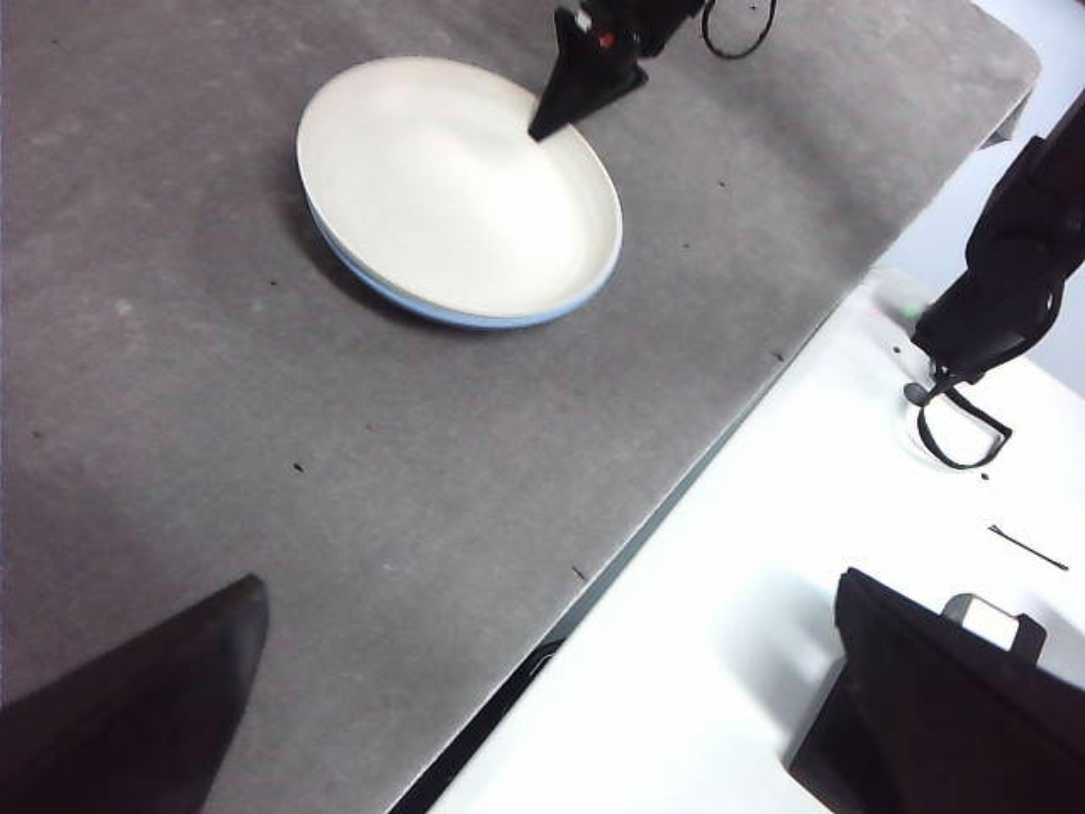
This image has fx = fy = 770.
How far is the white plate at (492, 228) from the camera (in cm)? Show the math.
True size ≈ 21.1 cm
Edges: (324, 86), (586, 300)
Size in the image = √((586 - 324)² + (300 - 86)²) = 338 px
Depth = focal length · true size / size in the image = 770 · 21.1 / 338 = 48.1 cm
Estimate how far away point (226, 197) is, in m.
0.477
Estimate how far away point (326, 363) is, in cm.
43.6
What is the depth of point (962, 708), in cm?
8.8
